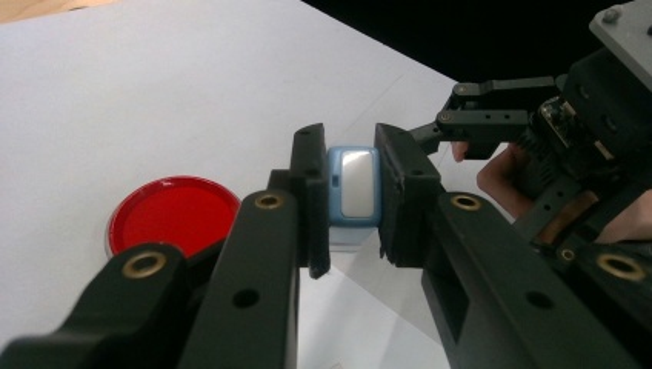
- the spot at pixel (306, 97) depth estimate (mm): 341
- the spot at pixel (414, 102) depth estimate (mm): 391
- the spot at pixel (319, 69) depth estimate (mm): 383
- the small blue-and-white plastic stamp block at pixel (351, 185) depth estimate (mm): 104
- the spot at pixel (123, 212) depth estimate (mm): 192
